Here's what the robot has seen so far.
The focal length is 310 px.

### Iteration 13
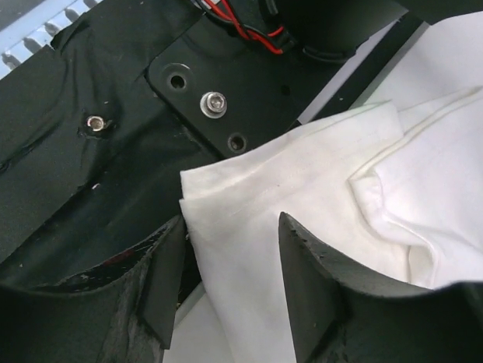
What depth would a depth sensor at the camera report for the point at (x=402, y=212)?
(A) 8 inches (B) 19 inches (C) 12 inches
(A)

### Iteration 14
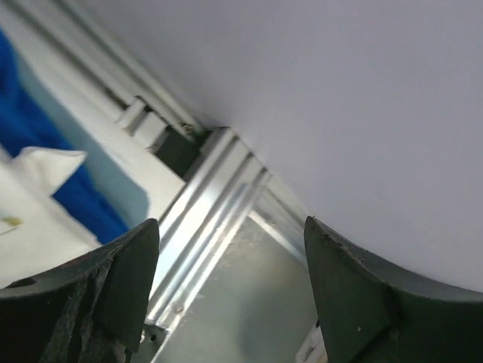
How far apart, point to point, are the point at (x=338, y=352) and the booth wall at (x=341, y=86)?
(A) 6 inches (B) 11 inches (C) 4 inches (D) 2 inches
(A)
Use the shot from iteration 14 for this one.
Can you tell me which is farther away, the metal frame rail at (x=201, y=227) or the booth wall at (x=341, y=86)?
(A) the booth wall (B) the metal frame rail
(B)
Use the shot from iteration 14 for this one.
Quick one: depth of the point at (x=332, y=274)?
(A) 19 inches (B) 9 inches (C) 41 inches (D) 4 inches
(D)
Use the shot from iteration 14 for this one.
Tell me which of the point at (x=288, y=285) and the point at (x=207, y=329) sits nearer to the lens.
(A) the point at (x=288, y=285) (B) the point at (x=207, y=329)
(B)
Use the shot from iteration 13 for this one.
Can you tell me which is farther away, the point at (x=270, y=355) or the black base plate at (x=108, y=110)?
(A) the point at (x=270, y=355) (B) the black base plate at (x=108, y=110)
(A)
